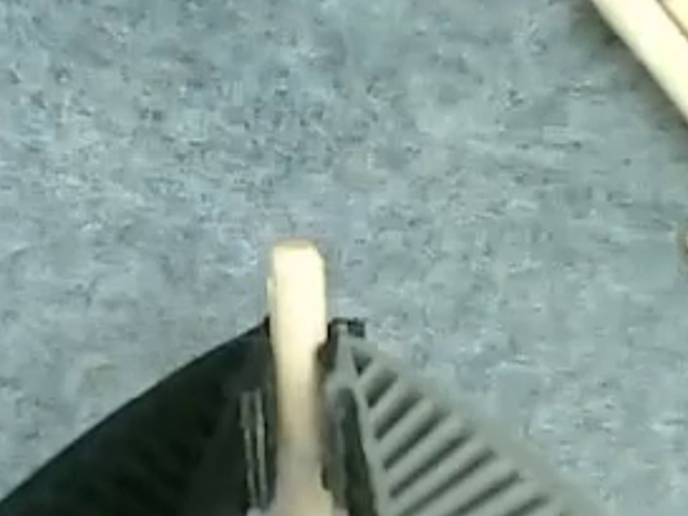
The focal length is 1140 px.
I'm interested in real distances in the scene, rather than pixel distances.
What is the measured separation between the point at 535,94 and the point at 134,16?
0.051 meters

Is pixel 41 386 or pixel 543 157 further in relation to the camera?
pixel 41 386

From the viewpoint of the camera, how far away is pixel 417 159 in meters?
0.149

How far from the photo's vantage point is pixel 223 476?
110 mm

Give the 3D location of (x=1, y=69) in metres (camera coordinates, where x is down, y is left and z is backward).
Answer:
(-0.024, 0.044, -0.143)

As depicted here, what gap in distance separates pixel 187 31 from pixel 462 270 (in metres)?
0.051

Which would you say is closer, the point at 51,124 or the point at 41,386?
the point at 51,124

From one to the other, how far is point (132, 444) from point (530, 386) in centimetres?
7.7

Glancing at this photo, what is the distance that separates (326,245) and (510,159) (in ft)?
0.092

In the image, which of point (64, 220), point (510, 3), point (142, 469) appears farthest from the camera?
point (64, 220)

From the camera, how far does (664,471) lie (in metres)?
0.178

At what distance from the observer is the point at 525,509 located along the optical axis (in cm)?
9.8

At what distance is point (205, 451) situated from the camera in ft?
0.360

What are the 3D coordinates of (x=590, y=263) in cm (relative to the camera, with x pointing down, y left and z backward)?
(0.1, -3.4, -15.7)

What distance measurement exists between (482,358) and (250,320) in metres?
0.034

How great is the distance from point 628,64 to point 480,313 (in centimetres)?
4.2

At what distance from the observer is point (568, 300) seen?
0.161 metres

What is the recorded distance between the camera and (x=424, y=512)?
98 mm

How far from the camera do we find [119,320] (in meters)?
0.165

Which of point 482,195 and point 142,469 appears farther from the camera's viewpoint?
point 482,195

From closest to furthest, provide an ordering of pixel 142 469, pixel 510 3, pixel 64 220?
pixel 142 469, pixel 510 3, pixel 64 220

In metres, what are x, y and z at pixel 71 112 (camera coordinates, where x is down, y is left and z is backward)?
(-0.019, 0.035, -0.146)

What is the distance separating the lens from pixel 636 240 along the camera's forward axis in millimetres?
155
